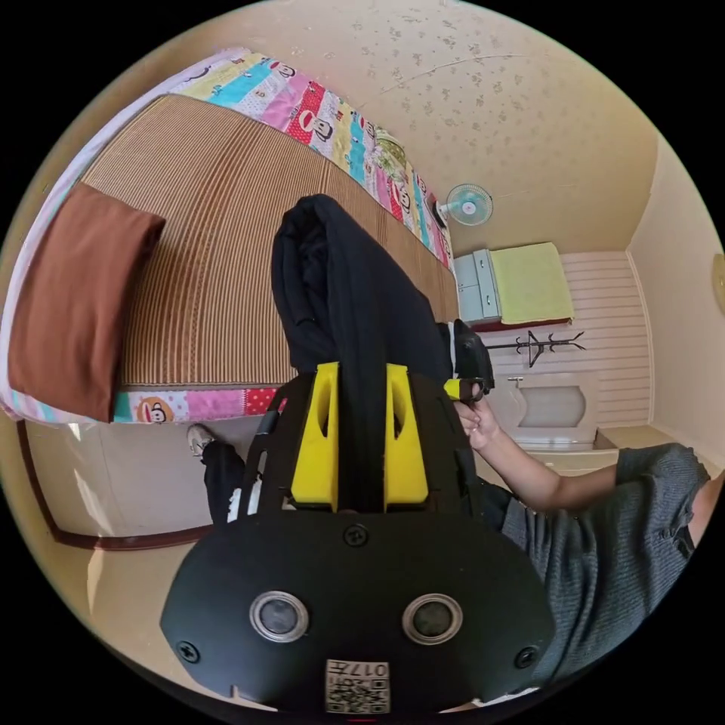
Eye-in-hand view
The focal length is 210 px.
**Could you figure out which of the spot at (512, 263) and the spot at (213, 395) is farther away?**
spot at (512, 263)

**Could you figure out which of the spot at (202, 451) and the spot at (412, 236) is farther away?**
spot at (412, 236)

**Could you figure out which of the spot at (313, 495) and the spot at (504, 335) is farther away?**
spot at (504, 335)

**please estimate depth for the spot at (468, 276)
Measure in centimetres. A rough figure will do. Number only.**
192

**how far the spot at (412, 236) from the spot at (504, 335)
Measure in centimetres. A rough figure will do. Number only.**
180

